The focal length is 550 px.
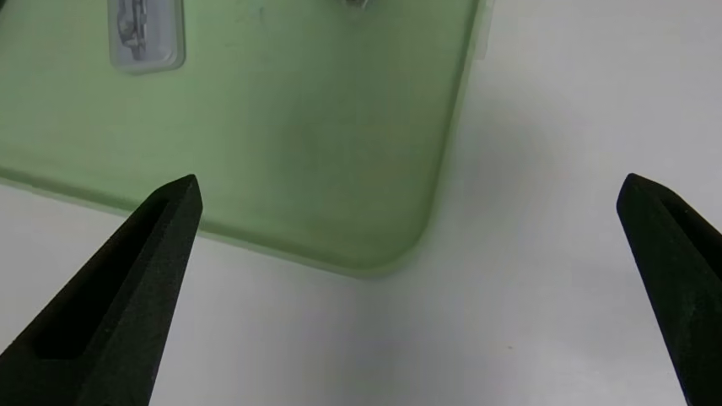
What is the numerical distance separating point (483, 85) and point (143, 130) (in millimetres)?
175

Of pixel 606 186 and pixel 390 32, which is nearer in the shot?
pixel 606 186

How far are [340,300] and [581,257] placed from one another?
0.366 ft

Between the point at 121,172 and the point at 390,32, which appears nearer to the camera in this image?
the point at 390,32

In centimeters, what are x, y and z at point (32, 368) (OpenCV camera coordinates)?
(-4.2, 2.1, 6.9)

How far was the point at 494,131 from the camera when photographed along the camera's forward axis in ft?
0.822

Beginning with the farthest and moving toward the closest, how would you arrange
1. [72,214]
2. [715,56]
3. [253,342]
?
1. [72,214]
2. [253,342]
3. [715,56]

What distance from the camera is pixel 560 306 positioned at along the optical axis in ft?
0.787

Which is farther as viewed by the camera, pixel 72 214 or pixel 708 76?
pixel 72 214

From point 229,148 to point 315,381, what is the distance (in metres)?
0.123

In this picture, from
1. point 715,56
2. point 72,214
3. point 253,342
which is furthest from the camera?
point 72,214

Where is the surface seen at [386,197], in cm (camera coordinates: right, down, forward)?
(1.2, -0.3, 25.9)

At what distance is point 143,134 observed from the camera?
0.289 metres

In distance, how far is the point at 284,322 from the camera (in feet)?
0.878

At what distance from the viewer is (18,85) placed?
0.308 m

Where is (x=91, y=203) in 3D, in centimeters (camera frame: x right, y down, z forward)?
(-14.4, 0.0, 29.2)

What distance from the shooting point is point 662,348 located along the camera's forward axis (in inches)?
9.05

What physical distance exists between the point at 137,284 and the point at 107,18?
0.262 meters

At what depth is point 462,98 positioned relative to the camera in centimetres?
25.4

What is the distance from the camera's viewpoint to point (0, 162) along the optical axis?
0.308m

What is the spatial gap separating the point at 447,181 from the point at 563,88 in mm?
66

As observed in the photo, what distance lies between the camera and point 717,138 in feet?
0.756

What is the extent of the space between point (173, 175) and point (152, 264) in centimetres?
20.4
